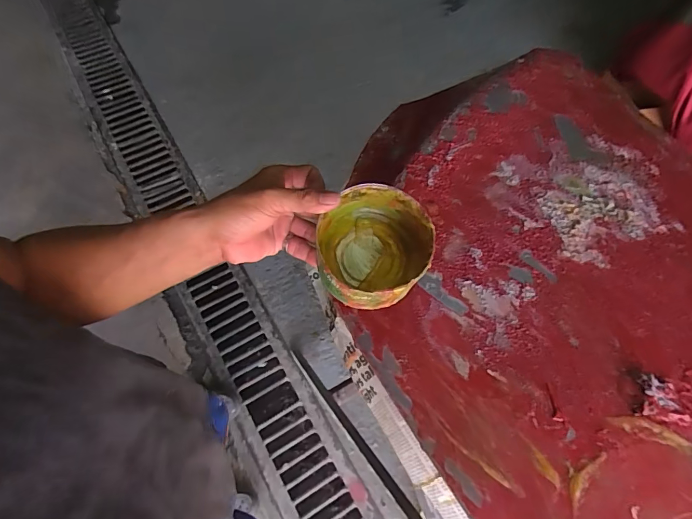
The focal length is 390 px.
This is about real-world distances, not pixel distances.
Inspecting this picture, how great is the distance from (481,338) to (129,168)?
5.910 ft

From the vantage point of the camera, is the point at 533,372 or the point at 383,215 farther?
the point at 533,372

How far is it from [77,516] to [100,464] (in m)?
0.038

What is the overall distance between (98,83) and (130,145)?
532 mm

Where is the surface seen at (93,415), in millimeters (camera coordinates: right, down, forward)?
(-169, 105, 254)

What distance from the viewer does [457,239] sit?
1.771ft

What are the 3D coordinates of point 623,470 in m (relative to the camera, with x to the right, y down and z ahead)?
(0.273, 0.209, 0.407)

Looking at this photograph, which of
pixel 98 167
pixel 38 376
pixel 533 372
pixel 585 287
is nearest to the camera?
pixel 38 376

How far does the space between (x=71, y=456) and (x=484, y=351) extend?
399mm

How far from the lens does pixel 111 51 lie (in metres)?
2.114

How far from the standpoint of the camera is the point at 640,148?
27.67 inches

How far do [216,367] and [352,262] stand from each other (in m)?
1.159

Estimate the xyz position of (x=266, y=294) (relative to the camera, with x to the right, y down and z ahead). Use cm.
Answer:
(-31.7, 13.6, 152.9)

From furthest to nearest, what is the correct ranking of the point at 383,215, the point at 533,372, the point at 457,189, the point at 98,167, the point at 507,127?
the point at 98,167 → the point at 507,127 → the point at 457,189 → the point at 533,372 → the point at 383,215

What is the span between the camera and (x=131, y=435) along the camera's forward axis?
30.2cm

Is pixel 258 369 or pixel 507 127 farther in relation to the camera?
pixel 258 369

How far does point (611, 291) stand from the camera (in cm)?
51.3

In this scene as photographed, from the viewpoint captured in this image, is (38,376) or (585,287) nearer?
(38,376)

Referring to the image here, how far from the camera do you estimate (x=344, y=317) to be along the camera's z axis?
1.602 ft

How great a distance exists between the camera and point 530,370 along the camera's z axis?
1.486 feet

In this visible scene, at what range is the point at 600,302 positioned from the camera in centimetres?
50.2

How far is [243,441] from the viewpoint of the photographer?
4.166 feet

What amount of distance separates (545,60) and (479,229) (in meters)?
0.504
